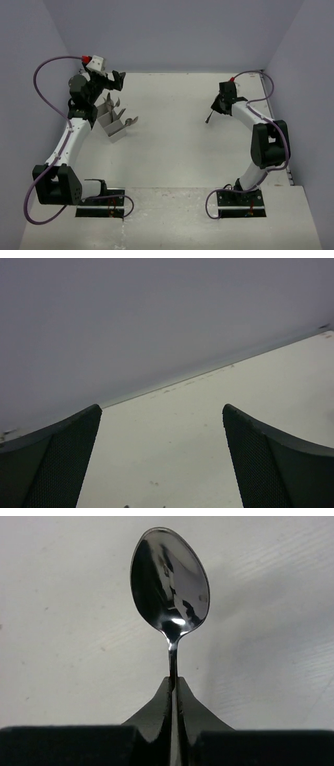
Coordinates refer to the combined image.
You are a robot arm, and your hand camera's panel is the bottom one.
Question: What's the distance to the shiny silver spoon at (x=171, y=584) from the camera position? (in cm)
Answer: 12.7

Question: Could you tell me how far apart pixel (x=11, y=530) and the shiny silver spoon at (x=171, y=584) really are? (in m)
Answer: 0.215

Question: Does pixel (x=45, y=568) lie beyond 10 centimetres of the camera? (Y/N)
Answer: Y

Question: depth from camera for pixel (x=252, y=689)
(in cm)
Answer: 20.5

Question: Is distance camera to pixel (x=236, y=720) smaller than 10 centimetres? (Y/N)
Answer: N

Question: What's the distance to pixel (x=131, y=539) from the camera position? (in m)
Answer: 0.215

